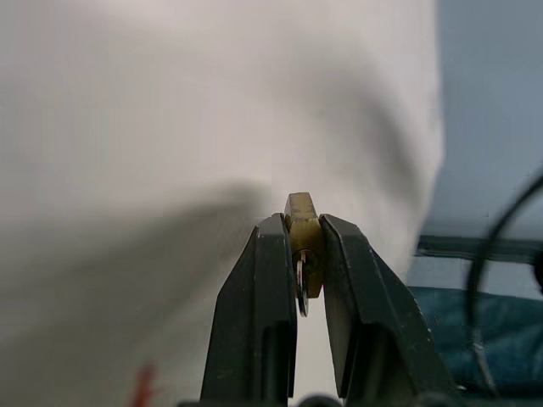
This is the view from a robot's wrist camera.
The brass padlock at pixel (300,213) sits 9.8 cm from the camera.
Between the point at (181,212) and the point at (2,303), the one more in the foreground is the point at (2,303).
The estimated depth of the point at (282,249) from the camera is 7.5 cm.
